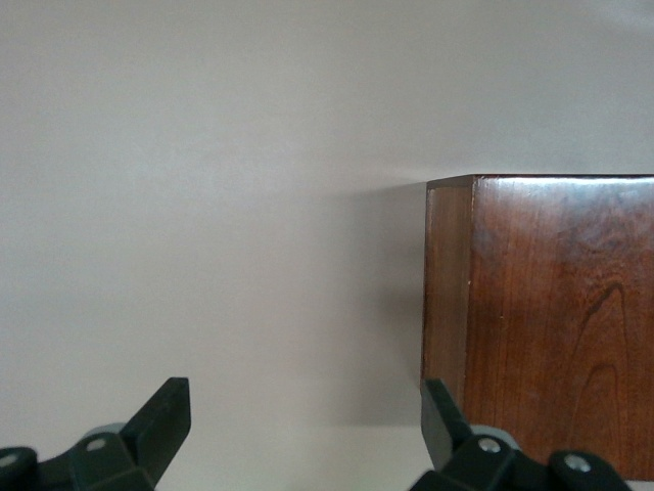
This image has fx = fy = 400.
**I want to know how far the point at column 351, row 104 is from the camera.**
approx. 605 mm

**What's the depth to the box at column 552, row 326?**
approx. 426 mm

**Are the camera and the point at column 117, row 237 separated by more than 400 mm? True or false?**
true

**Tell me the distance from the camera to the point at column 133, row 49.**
approx. 599 mm

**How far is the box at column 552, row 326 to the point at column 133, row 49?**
approx. 689 mm

